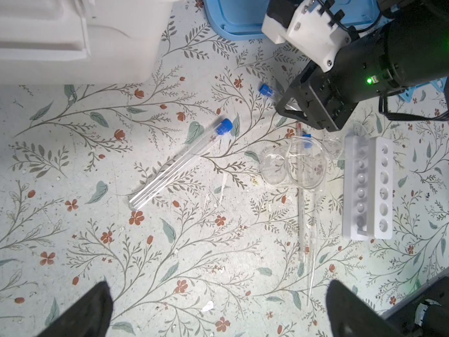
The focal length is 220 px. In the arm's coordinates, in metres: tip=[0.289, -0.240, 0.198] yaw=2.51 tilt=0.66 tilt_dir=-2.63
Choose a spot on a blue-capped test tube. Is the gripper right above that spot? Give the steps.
Blue-capped test tube: pixel (214, 135)
Going straight down, the gripper lands at: (169, 232)
Error right in the picture ≈ 0.057 m
Error up in the picture ≈ 0.116 m
Picture right, in the arm's axes = (cos(yaw), sin(yaw)) = (cos(2.51), sin(2.51)) = (-0.807, 0.590)
Picture up, in the arm's axes = (-sin(yaw), cos(yaw)) = (-0.590, -0.807)
Move = error right × picture right + error up × picture up = 0.057 × (-0.807, 0.590) + 0.116 × (-0.590, -0.807) = (-0.114, -0.060) m
Goal = tip + move = (0.289, -0.240) + (-0.114, -0.060) = (0.175, -0.300) m
Distance to move = √((-0.114)² + (-0.060)²) = 0.129 m
Lined up (within 0.02 m)? 0.129 ≥ 0.02, so no
